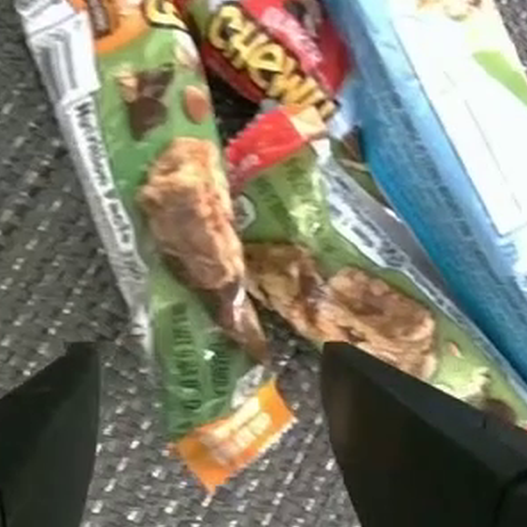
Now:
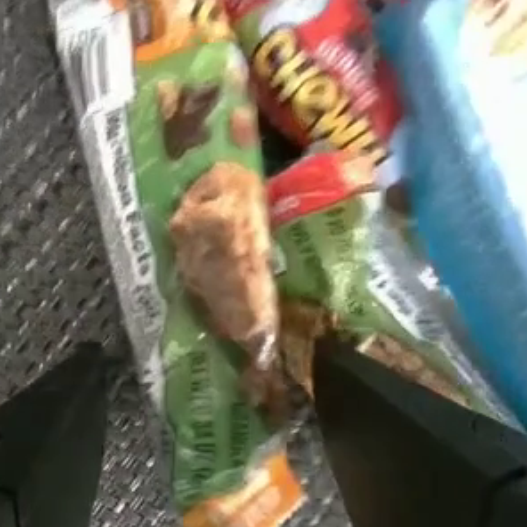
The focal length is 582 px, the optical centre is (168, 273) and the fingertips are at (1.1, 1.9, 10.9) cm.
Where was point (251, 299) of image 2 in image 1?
[219, 254]
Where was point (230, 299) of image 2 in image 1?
[201, 256]
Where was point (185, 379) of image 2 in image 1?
[169, 328]
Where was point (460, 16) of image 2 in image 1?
out of view
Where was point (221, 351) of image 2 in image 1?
[197, 301]
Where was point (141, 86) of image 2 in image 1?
[104, 76]
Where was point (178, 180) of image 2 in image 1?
[145, 157]
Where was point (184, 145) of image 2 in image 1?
[146, 125]
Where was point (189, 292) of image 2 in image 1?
[165, 254]
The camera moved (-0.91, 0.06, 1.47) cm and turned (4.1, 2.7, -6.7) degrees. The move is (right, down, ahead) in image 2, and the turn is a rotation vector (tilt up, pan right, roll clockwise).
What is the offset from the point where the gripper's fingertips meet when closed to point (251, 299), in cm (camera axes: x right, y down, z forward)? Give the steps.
In image 1: (219, 254)
Lens distortion: small
With the camera's turn undone = (219, 254) rotated by (-4.1, -2.7, 6.7) degrees = (191, 300)
Shift in x = 191 - 251 = -60 px
Pixels from centre = 191 - 168 = 23 px
Depth = (focal length * move right - pixels from centre * move ahead) / shift = (582 * (-0.91) - 23 * 1.47) / (-60) = (-529.62 - 33.81) / (-60) = -563.43 / (-60) = 9.4 cm
Right of the camera = (x - centre x) * depth / focal length = (251 - 168) * 9.4 / 582 = 1.3 cm
Down from the camera = (y - centre y) * depth / focal length = (299 - 273) * 9.4 / 582 = 0.4 cm
From the fingertips = (right, down, depth) - fingertips = (1.3, 0.4, 9.4) - (1.1, 1.9, 10.9) = (0.2, -1.5, -1.5) cm
Between the fingers? no
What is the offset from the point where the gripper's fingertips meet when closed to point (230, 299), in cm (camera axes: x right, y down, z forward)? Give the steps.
In image 1: (201, 256)
Lens distortion: small
With the camera's turn undone = (201, 256) rotated by (-4.1, -2.7, 6.7) degrees = (173, 300)
Shift in x = 173 - 230 = -57 px
Pixels from centre = 173 - 168 = 5 px
Depth = (focal length * move right - pixels from centre * move ahead) / shift = (582 * (-0.91) - 5 * 1.47) / (-57) = (-529.62 - 7.35) / (-57) = -536.97 / (-57) = 9.4 cm
Right of the camera = (x - centre x) * depth / focal length = (230 - 168) * 9.4 / 582 = 1.0 cm
Down from the camera = (y - centre y) * depth / focal length = (299 - 273) * 9.4 / 582 = 0.4 cm
From the fingertips = (right, down, depth) - fingertips = (1.0, 0.4, 9.4) - (1.1, 1.9, 10.9) = (-0.1, -1.5, -1.5) cm
Between the fingers? no
